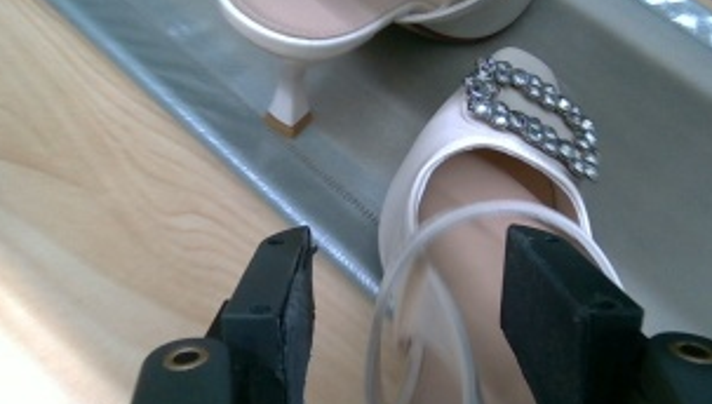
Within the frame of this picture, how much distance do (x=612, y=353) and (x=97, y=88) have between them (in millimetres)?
233

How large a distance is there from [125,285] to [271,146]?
8.1cm

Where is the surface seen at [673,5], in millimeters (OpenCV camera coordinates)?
(183, -113, 295)

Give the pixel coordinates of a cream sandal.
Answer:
(482,200)

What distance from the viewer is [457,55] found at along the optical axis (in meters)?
0.264

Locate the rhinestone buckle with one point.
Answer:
(534, 116)

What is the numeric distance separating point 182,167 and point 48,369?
9.0 cm

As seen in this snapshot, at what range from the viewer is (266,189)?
21.4 centimetres

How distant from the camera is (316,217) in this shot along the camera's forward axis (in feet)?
0.691

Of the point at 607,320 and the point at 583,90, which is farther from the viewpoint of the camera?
the point at 583,90

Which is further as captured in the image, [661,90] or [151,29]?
[661,90]

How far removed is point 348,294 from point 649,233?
0.457 ft

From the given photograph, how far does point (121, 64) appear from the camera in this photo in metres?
0.235

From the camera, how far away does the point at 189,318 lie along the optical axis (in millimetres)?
187

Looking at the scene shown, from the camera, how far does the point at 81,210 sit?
8.00 inches

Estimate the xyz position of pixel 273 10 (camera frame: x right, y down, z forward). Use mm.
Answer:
(-27, -63, 174)

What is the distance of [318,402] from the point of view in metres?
0.178

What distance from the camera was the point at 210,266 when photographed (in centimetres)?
19.8

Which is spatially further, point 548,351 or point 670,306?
point 670,306
